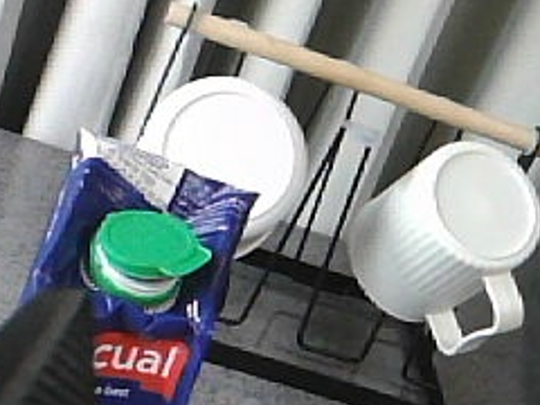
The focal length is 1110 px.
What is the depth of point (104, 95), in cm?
79.4
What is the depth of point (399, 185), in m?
0.629
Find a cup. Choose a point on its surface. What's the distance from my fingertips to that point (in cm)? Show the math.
Where the fingertips would meet: at (324, 393), depth ≈ 11.6 cm
Cup: at (446, 235), depth ≈ 58.8 cm
Ahead = object depth - fingertip depth = 58.8 - 11.6 = 47.2 cm
Right of the fingertips ≈ 6.3 cm
Down from the fingertips ≈ 5.0 cm
Straight-line distance = √(ahead² + right² + down²) = √(47.2² + 6.3² + 5.0²) = 47.9 cm
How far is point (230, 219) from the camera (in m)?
0.364
